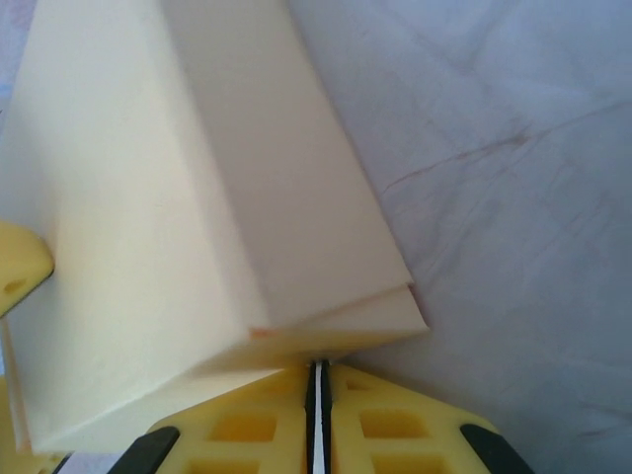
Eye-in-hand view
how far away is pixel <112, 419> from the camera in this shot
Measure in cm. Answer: 9.7 cm
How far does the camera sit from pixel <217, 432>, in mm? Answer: 64 mm
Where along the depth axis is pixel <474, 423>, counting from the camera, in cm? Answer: 6.2 cm
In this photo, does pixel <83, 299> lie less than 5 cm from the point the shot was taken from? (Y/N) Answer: N
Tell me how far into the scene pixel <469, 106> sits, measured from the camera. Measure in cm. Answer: 7.0 cm
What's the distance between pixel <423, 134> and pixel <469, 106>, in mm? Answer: 10 mm
